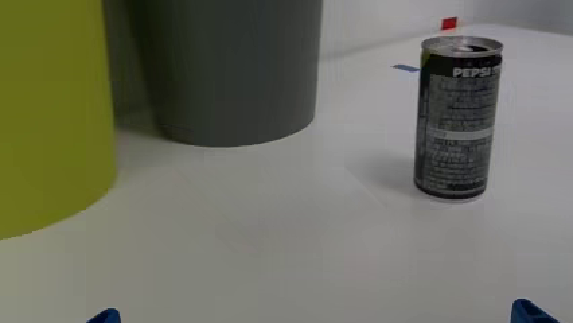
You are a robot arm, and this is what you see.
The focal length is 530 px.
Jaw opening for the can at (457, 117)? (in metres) 0.051
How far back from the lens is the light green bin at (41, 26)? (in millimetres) 304
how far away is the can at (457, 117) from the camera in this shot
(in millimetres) 336
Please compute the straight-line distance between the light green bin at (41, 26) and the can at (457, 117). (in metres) 0.256
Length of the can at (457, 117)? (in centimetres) 11.2
